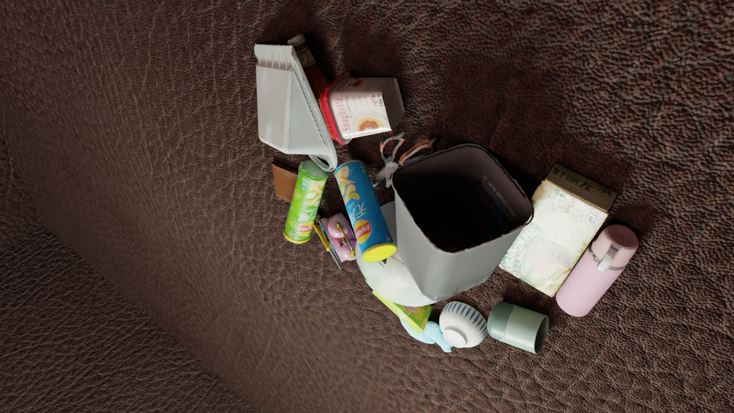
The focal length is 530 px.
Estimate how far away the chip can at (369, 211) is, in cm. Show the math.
Edges: (346, 162), (382, 260)
Real size parallel to the image plane ≈ 21.5 cm
Size in the image = √((382 − 346)² + (260 − 162)²) = 104 px
Depth = focal length × real size ÷ size in the image = 530 × 21.5 ÷ 104 = 109.6 cm
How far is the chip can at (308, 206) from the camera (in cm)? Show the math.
Edges: (315, 164), (292, 242)
Real size parallel to the image plane ≈ 19.7 cm
Size in the image = √((315 − 292)² + (242 − 164)²) = 81 px
Depth = focal length × real size ÷ size in the image = 530 × 19.7 ÷ 81 = 128.9 cm
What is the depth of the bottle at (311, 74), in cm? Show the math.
Edges: (287, 40), (320, 105)
Real size parallel to the image plane ≈ 14.4 cm
Size in the image = √((320 − 287)² + (105 − 40)²) = 73 px
Depth = focal length × real size ÷ size in the image = 530 × 14.4 ÷ 73 = 104.5 cm
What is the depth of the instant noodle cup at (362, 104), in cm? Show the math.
Edges: (320, 108), (404, 108)
Real size parallel to the image plane ≈ 15.6 cm
Size in the image = 404 − 320 = 84 px
Depth = focal length × real size ÷ size in the image = 530 × 15.6 ÷ 84 = 98.4 cm
